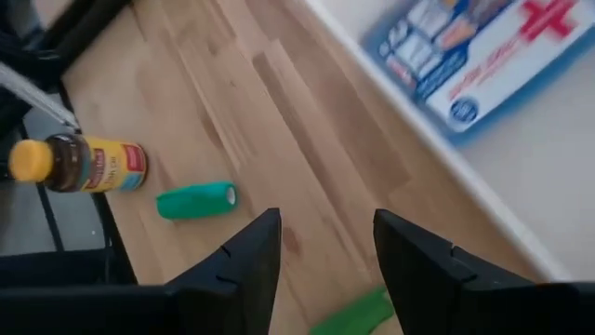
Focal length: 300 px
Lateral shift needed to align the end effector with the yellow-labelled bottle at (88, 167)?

My estimate is 27 cm to the left.

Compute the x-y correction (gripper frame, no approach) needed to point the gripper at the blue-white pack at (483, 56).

Go 13 cm to the right and 6 cm up.

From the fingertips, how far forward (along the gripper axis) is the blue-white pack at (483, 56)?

Approximately 16 cm.

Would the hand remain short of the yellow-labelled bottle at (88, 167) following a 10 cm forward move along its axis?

Yes

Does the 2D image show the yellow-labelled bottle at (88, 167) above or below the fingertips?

In the 2D image, the yellow-labelled bottle at (88, 167) is above the fingertips.

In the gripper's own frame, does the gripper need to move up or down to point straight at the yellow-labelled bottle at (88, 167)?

Move the gripper down.

